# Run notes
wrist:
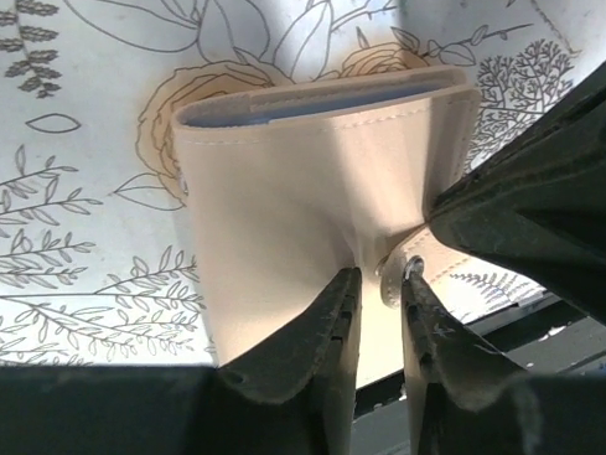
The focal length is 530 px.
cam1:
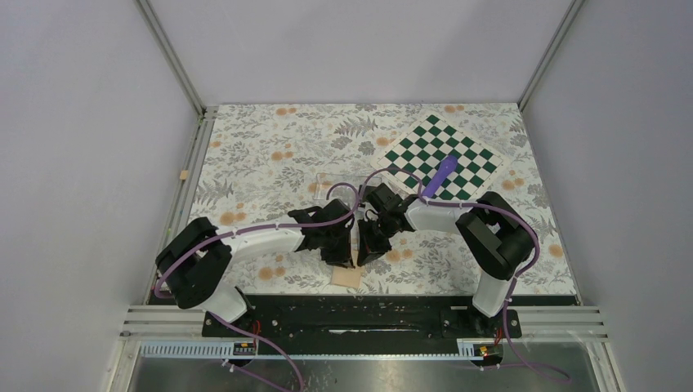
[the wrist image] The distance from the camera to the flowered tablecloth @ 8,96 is 11.5 centimetres.
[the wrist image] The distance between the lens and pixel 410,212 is 14.3 centimetres.
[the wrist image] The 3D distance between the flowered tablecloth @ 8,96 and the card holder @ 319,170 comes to 6.4 centimetres.
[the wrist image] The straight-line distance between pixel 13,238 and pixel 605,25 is 16.6 centimetres.
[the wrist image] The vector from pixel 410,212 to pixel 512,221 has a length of 3.0 centimetres.
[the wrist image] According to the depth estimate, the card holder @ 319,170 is 12.5 centimetres from the camera.
